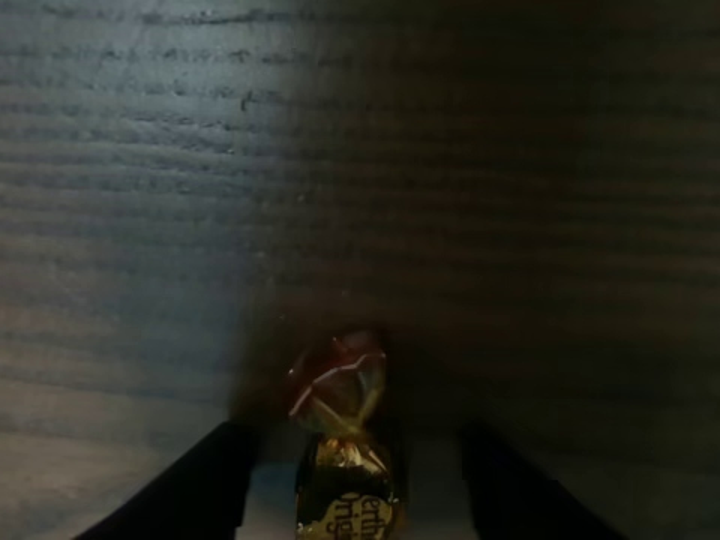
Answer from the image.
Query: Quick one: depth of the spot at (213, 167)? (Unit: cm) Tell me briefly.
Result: Roughly 7.6 cm.
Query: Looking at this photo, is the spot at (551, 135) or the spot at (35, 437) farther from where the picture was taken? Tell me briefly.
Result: The spot at (35, 437), by depth.
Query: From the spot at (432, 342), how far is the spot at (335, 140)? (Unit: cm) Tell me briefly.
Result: About 3.8 cm.
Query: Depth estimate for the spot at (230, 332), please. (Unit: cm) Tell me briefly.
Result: Maybe 8.6 cm.
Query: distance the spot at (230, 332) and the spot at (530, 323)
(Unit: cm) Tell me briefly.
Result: 5.2 cm or so.
